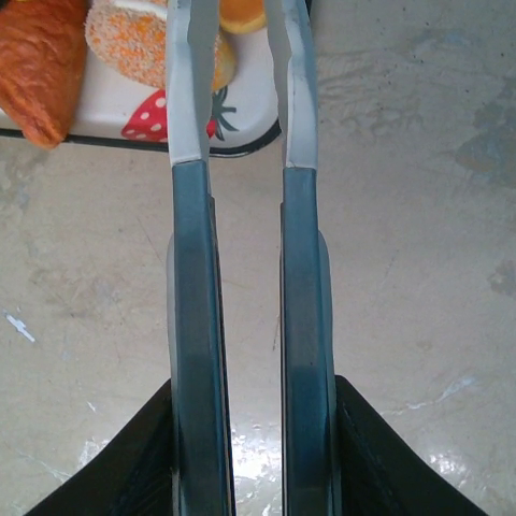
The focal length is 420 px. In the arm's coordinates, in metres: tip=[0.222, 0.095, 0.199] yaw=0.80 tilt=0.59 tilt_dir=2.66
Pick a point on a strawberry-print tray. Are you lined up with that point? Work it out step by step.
Strawberry-print tray: pixel (122, 112)
Going straight down, the gripper lands at: (255, 399)
Offset right in the picture ~ -0.142 m
Offset up in the picture ~ 0.162 m
Picture right, in the arm's axes = (cos(yaw), sin(yaw)) = (cos(0.80), sin(0.80)) = (0.697, 0.717)
Picture up, in the arm's axes = (-sin(yaw), cos(yaw)) = (-0.717, 0.697)
Move = offset right * picture right + offset up * picture up = -0.142 * (0.697, 0.717) + 0.162 * (-0.717, 0.697) = (-0.215, 0.011) m
Goal = tip + move = (0.222, 0.095) + (-0.215, 0.011) = (0.007, 0.106) m
Distance to move = sqrt((-0.215)**2 + 0.011**2) = 0.215 m
Lined up (within 0.02 m)? 0.215 >= 0.02, so no
